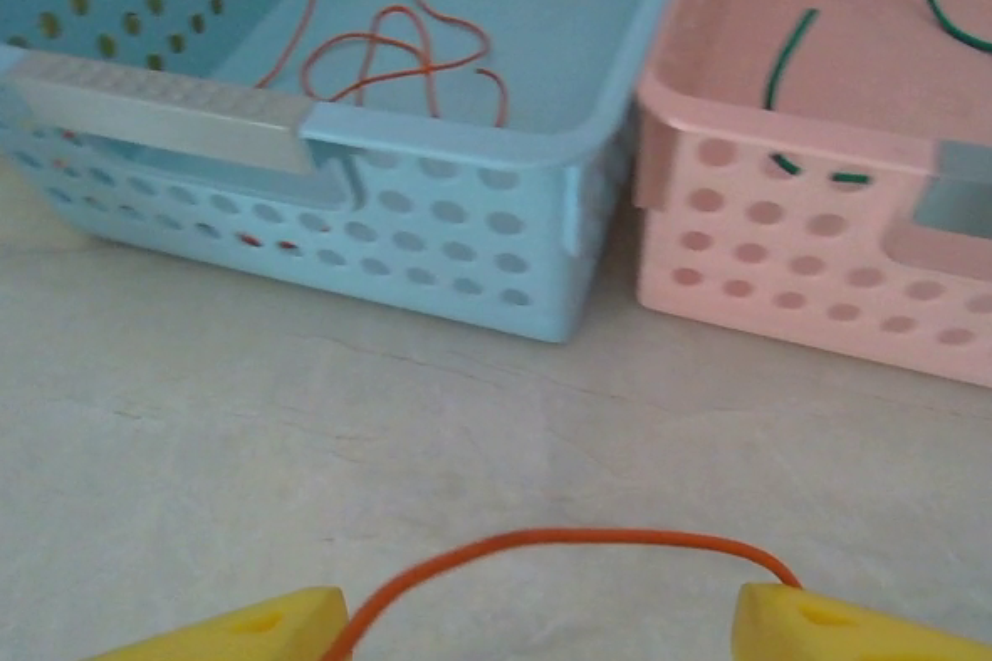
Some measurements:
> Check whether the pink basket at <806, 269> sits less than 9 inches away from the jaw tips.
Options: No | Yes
Yes
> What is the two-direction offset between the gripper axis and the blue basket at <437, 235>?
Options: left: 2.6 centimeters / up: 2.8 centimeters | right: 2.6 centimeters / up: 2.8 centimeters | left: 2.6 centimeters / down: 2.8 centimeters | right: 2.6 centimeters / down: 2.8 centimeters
left: 2.6 centimeters / up: 2.8 centimeters
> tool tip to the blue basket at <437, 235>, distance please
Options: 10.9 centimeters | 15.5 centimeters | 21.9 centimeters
10.9 centimeters
